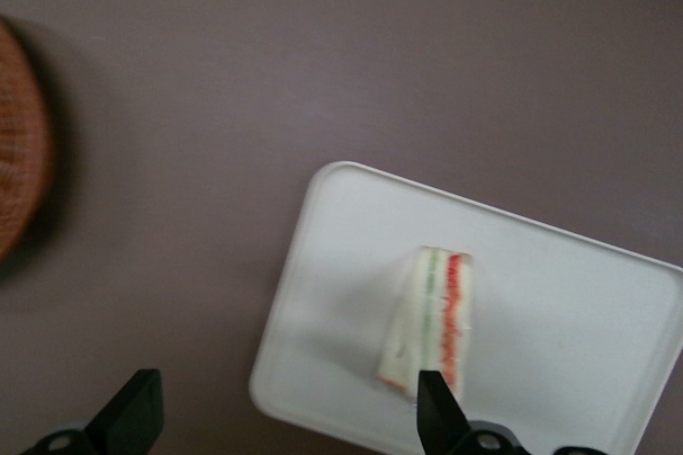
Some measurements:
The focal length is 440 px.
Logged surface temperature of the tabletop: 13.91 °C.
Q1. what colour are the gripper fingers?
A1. Black

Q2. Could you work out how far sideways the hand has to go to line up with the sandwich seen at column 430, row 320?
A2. Just about 0.115 metres to the right.

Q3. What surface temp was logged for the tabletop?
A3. The tabletop's logged surface temperature is 13.91 °C.

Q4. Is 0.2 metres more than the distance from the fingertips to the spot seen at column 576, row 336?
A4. no

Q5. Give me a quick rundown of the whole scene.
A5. A sandwich-like item with coloured stripes sits on a light tray on a plain tabletop. Part of a round woven item shows at the left edge. Two dark gripper fingers poke in from the bottom.

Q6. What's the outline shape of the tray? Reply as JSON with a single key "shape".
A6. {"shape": "rectangle with rounded corners"}

